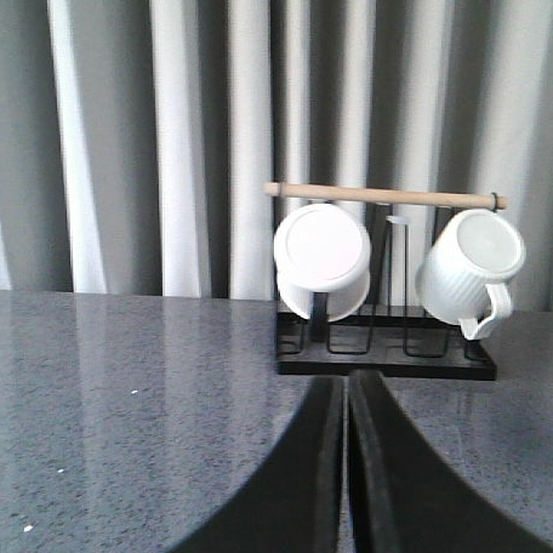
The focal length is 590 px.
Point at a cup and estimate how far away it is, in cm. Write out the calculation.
Position in the image: (475, 255)
Edges: (443, 320), (509, 223)
Apparent size = sqrt((509 - 443)^2 + (320 - 223)^2) = 117 px
True size ≈ 11.6 cm
Distance from the camera = focal length * true size / apparent size = 590 * 11.6 / 117 = 58.5 cm
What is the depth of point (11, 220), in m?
0.714
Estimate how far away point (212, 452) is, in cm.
45.6
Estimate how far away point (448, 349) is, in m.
0.643
